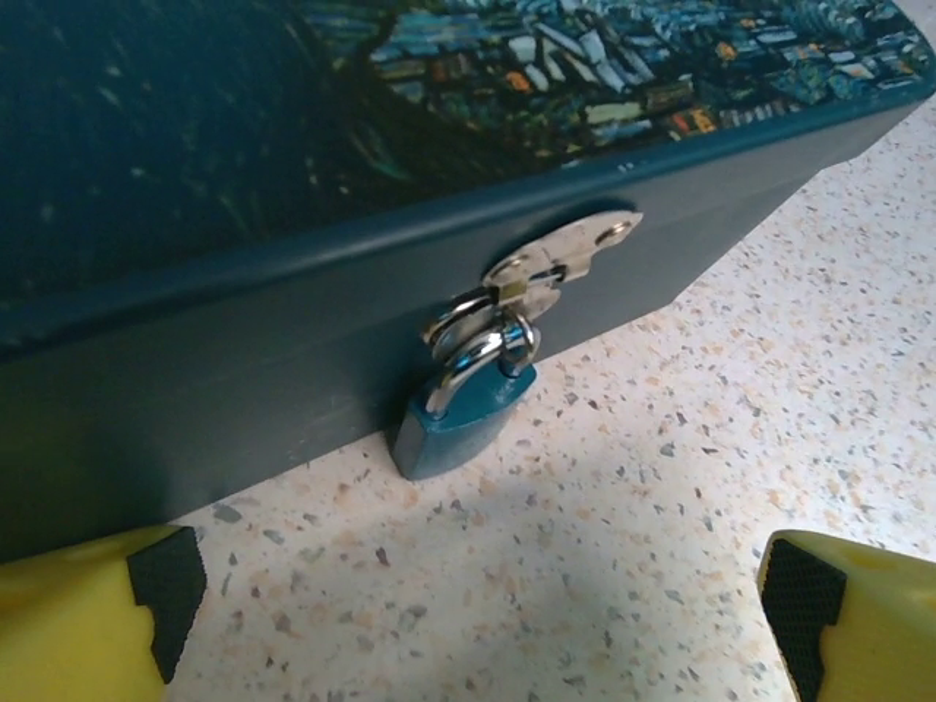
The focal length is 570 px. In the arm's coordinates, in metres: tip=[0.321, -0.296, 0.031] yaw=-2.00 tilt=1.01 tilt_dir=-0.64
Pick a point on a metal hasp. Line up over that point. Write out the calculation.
Metal hasp: pixel (563, 250)
Going straight down, the gripper lands at: (445, 573)
Offset right in the image ≈ -0.004 m
Offset up in the image ≈ 0.027 m
Image right, in the arm's axes = (cos(yaw), sin(yaw)) = (cos(-2.00), sin(-2.00)) = (-0.416, -0.909)
Image up, in the arm's axes = (-sin(yaw), cos(yaw)) = (0.909, -0.416)
Move = offset right · image right + offset up · image up = -0.004 · (-0.416, -0.909) + 0.027 · (0.909, -0.416) = (0.026, -0.008) m
Target = tip + move = (0.321, -0.296) + (0.026, -0.008) = (0.347, -0.304) m
Distance to move = √(0.026² + (-0.008)²) = 0.027 m
Lined up to begin with (within 0.02 m)? 0.027 ≥ 0.02, so no
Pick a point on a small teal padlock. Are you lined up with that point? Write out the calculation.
Small teal padlock: pixel (459, 417)
Going straight down, the gripper lands at: (445, 573)
Offset right in the image ≈ -0.005 m (measured in the arm's xy plane; from this camera angle, the point appears right of the landing spot)
Offset up in the image ≈ 0.021 m
Image right, in the arm's axes = (cos(yaw), sin(yaw)) = (cos(-2.00), sin(-2.00)) = (-0.416, -0.909)
Image up, in the arm's axes = (-sin(yaw), cos(yaw)) = (0.909, -0.416)
Move = offset right · image right + offset up · image up = -0.005 · (-0.416, -0.909) + 0.021 · (0.909, -0.416) = (0.021, -0.004) m
Target = tip + move = (0.321, -0.296) + (0.021, -0.004) = (0.342, -0.300) m
Distance to move = √(0.021² + (-0.004)²) = 0.021 m
Lined up (within 0.02 m)? 0.021 ≥ 0.02, so no
